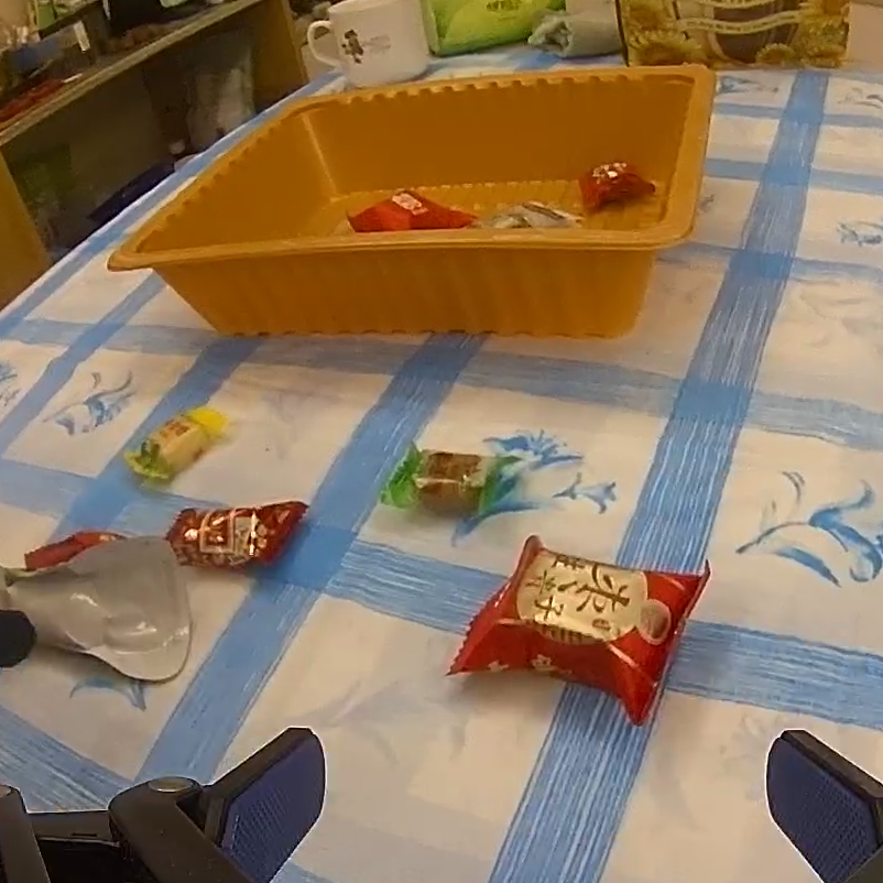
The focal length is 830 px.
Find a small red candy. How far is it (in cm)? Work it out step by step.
Position in the image: (600, 625)
Endpoints: (492, 597), (675, 647)
Apparent size = √((675 − 492)² + (647 − 597)²) = 190 px
Actual size ≈ 5.4 cm
Depth = focal length × actual size / apparent size = 830 × 5.4 / 190 = 23.6 cm
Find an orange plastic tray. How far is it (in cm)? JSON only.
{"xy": [258, 248], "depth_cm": 32.1}
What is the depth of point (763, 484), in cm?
28.4
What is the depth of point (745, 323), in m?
0.35
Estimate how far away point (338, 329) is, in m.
0.38
